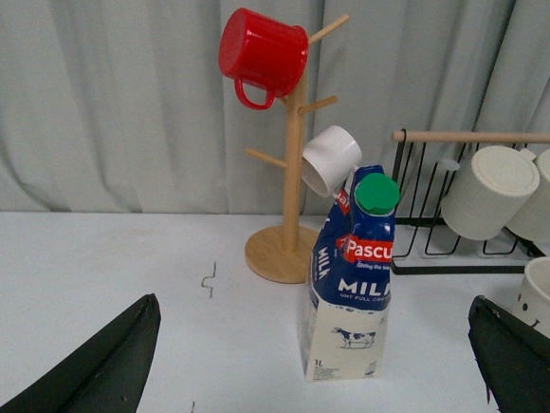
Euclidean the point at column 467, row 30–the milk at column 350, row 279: 37.4 centimetres
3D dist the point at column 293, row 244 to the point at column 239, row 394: 22.0 centimetres
